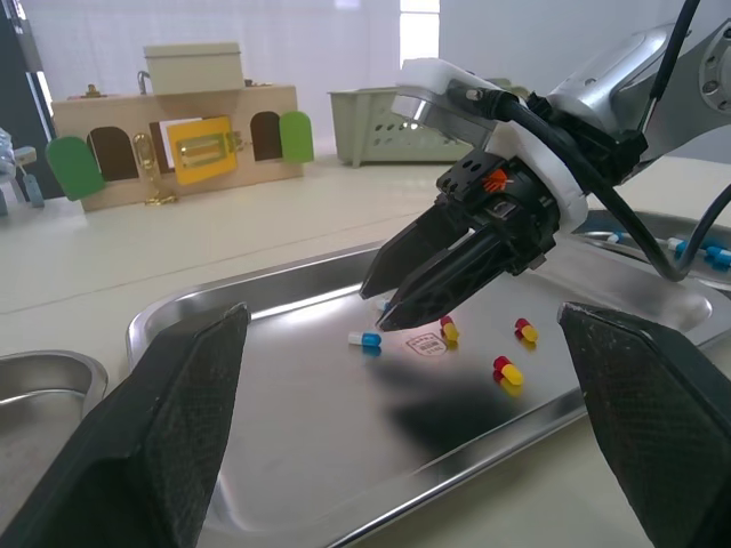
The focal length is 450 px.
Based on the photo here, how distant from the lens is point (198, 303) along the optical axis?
29.1 centimetres

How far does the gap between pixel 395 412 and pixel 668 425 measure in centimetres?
15.6

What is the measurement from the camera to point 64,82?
78.6 cm

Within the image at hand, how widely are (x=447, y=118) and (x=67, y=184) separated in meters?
0.557

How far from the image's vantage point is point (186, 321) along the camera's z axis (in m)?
0.082

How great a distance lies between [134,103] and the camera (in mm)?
579

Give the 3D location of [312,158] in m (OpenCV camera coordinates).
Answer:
(-0.088, -0.177, 0.704)

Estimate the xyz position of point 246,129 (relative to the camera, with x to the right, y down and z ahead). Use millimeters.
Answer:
(-181, -208, 661)

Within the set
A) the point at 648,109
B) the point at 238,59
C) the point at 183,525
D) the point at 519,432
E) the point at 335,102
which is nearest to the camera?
the point at 183,525

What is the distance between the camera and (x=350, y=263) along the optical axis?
338mm

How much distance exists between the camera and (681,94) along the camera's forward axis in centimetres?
20.0

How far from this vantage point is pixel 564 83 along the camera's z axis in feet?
0.719

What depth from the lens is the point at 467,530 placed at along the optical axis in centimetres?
15.3

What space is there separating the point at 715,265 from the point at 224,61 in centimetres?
57.8

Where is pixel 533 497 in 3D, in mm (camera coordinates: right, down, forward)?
(61, 84, 165)

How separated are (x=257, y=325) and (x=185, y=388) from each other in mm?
231

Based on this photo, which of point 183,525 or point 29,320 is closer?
point 183,525

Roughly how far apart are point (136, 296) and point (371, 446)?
0.244 metres

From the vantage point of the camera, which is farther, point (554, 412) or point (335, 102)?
point (335, 102)

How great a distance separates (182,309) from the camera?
28.5 cm

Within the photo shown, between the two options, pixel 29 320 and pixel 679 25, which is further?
pixel 29 320

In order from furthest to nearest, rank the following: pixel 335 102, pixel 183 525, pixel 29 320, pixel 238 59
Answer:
pixel 335 102 > pixel 238 59 > pixel 29 320 > pixel 183 525

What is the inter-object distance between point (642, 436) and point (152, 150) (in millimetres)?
658
